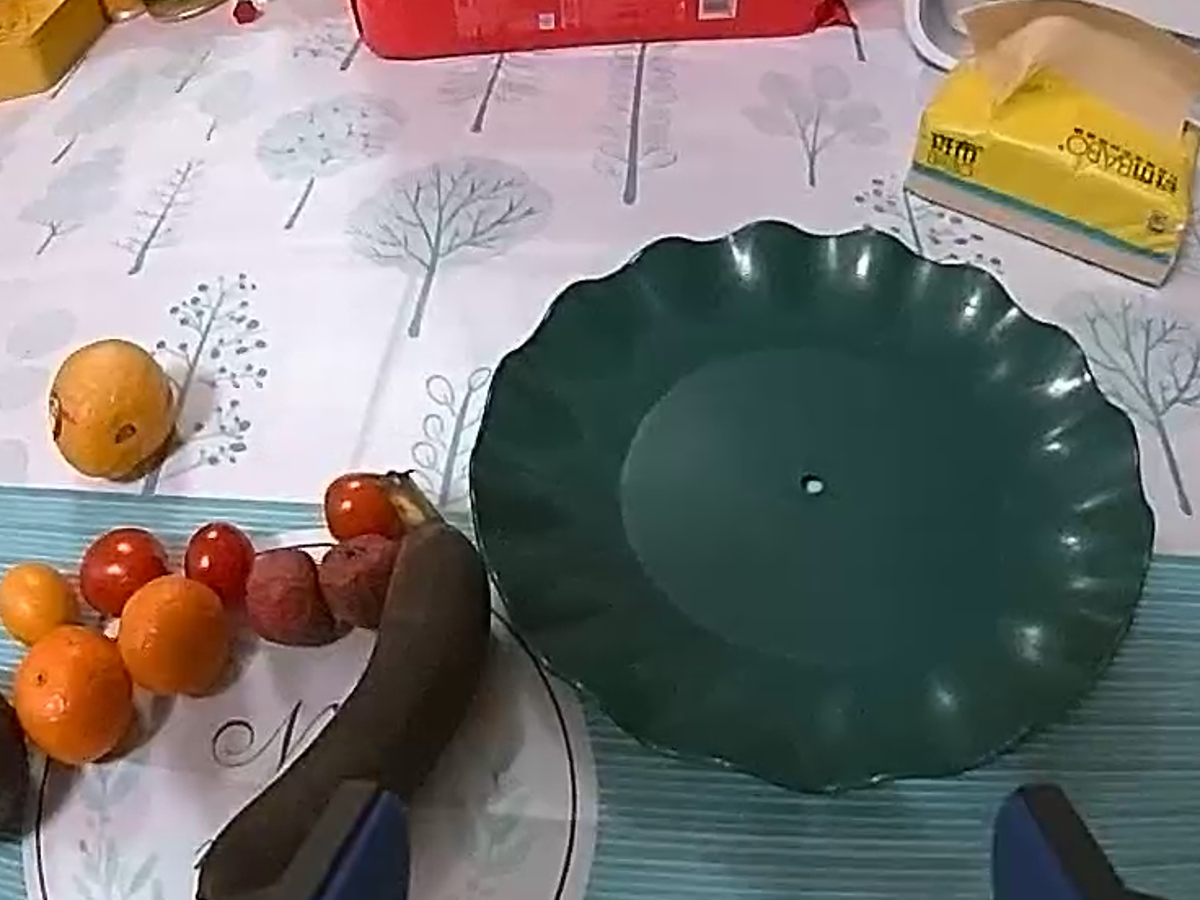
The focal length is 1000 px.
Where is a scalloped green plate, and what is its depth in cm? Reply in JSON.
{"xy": [819, 511], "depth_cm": 34.3}
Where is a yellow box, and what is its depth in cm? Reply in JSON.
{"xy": [4, 48], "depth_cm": 49.4}
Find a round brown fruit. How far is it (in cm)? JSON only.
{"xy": [284, 599], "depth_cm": 29.6}
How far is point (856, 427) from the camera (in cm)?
36.4
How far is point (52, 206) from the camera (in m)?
0.451
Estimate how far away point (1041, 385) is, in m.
0.363
